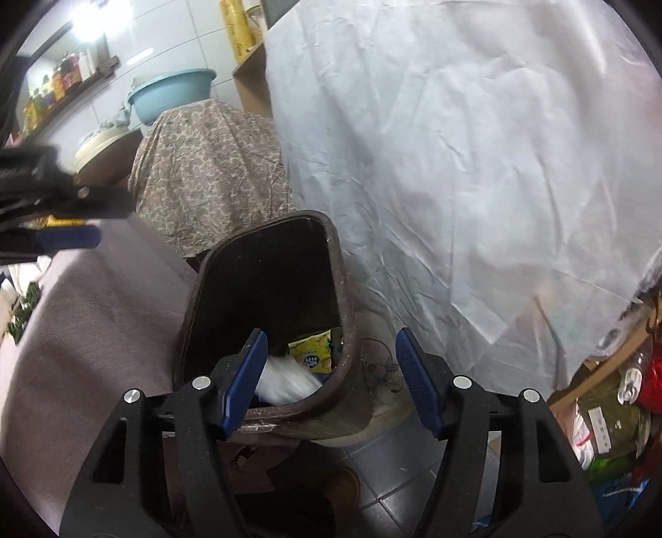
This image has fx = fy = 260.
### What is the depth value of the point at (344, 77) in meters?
0.253

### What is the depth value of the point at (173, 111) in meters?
0.555

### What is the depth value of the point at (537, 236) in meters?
0.125

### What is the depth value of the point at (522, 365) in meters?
0.173

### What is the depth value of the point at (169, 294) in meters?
0.277

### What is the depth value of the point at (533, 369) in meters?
0.165

